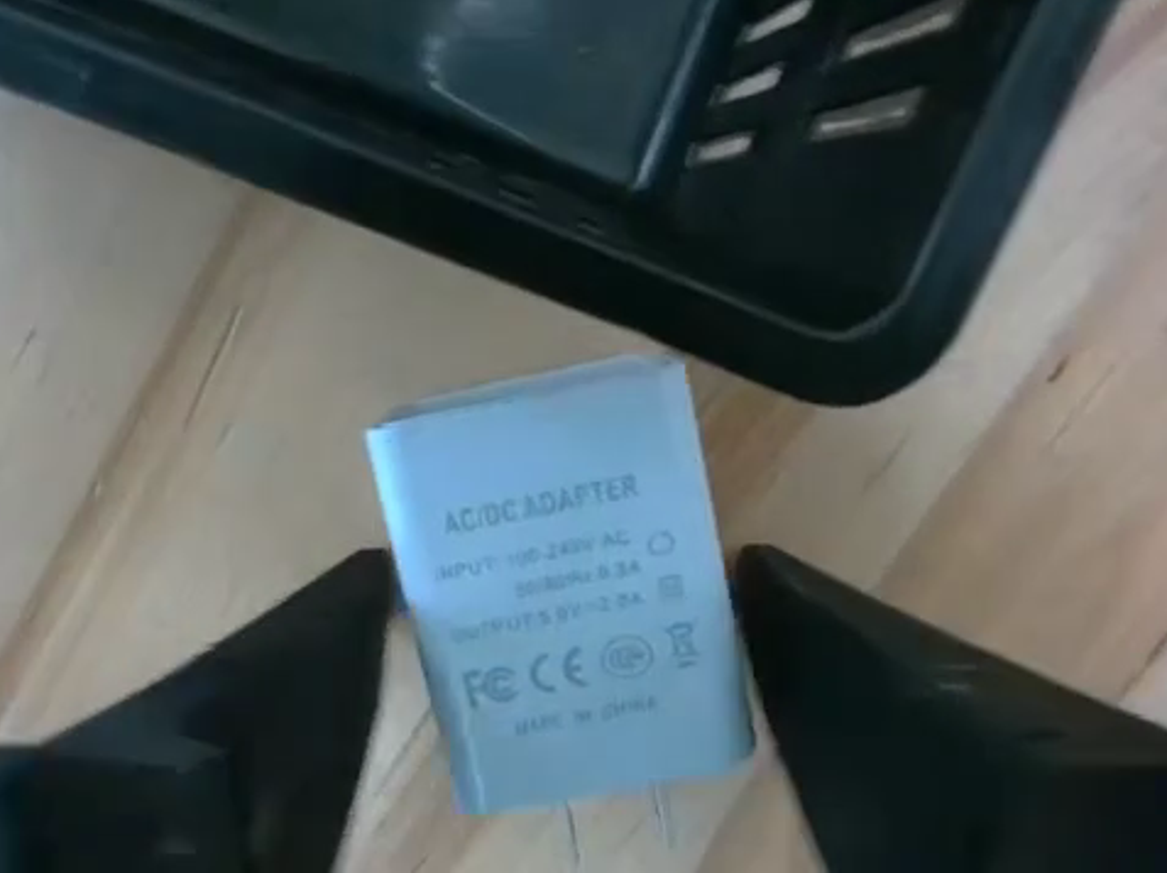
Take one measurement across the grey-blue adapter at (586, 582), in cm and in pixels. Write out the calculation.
True span ≈ 3.3 cm
Edge pixels: (413, 617), (720, 556)
Span in pixels = √((720 - 413)² + (617 - 556)²) = 313 px
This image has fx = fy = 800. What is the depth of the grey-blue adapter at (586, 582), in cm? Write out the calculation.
Depth = focal length × true span / span in pixels = 800 × 3.3 / 313 = 8.4 cm
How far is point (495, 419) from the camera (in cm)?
7.9
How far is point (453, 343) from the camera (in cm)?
10.1
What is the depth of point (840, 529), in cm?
10.6
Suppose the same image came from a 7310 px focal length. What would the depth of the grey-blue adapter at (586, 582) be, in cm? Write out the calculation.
Depth = focal length × true span / span in pixels = 7310 × 3.3 / 313 = 77.1 cm
